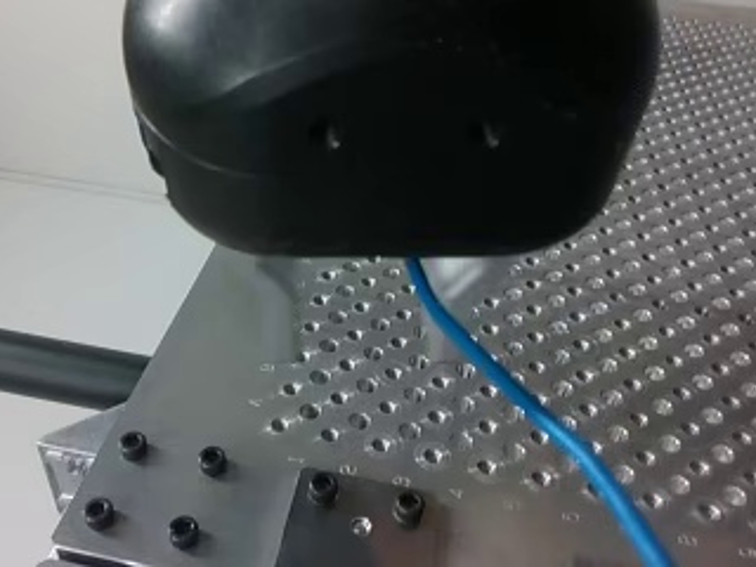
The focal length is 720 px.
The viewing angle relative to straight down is 52 deg.
